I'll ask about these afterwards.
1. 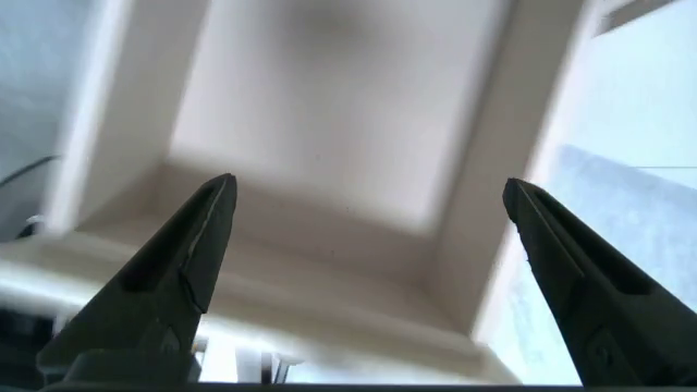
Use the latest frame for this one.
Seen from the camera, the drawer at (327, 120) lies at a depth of 16 in.
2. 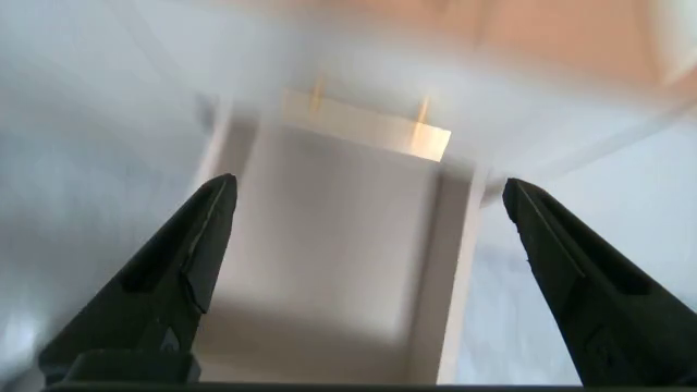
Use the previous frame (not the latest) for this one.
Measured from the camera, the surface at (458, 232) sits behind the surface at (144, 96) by 3 in.
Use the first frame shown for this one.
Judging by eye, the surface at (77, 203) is 10 in from the camera.
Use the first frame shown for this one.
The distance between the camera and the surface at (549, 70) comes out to 11 in.
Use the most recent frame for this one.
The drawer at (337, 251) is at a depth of 23 in.
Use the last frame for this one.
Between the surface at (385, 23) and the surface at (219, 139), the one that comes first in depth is the surface at (385, 23).
